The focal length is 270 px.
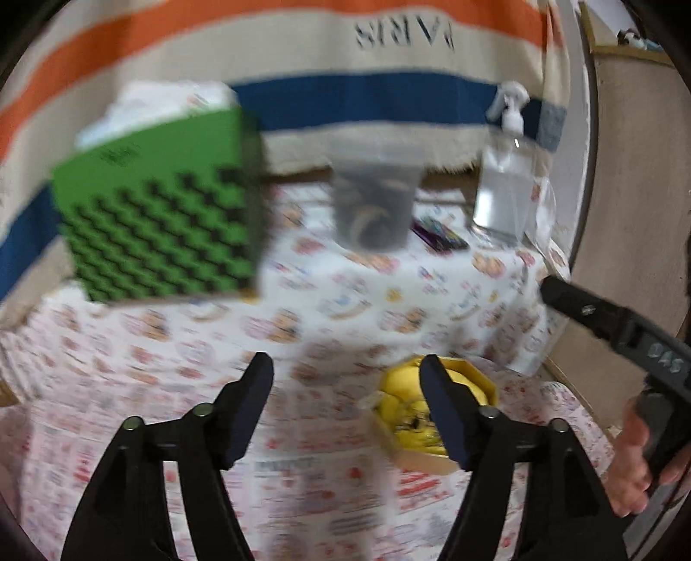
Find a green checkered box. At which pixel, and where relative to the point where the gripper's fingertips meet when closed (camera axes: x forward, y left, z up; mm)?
(164, 220), offset (16, 122, 81)

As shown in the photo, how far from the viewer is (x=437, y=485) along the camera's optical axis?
0.578ft

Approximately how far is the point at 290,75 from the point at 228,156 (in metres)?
0.148

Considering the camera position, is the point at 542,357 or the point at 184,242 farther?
the point at 542,357

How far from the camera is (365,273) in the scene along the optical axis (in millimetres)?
232

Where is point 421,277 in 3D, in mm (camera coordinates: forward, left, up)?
(241, -72, 10)

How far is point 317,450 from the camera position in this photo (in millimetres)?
215

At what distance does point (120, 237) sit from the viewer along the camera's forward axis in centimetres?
14.2

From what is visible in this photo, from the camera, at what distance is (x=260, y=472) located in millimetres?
189

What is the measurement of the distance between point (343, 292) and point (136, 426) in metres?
0.198

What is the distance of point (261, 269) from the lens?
8.59 inches

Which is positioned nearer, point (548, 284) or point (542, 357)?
point (548, 284)

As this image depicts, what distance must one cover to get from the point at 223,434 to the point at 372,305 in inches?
7.90

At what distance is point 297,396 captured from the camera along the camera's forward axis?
10.52 inches

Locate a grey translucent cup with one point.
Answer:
(374, 207)

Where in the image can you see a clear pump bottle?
(502,185)

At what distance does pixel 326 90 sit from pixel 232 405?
0.286 metres

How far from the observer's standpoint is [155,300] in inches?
7.81

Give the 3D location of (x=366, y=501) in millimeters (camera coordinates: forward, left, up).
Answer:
(168, -19, -179)

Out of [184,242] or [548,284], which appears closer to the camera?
[548,284]
